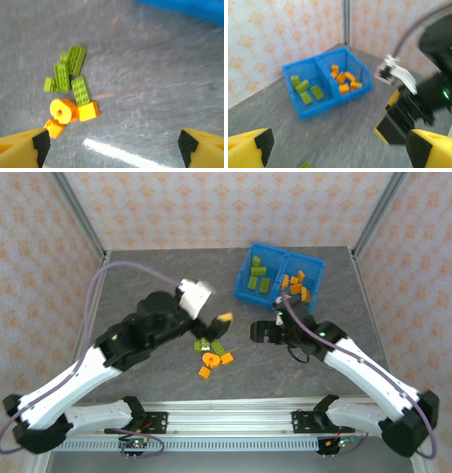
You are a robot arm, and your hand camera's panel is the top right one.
Would the bin at pixel column 319, row 109 go between two walls 0.17 m apart?
Answer:
No
How far is the bin at pixel column 319, row 109 from me, looking through this camera? Tell me briefly.
Answer:
Approximately 0.495 m.
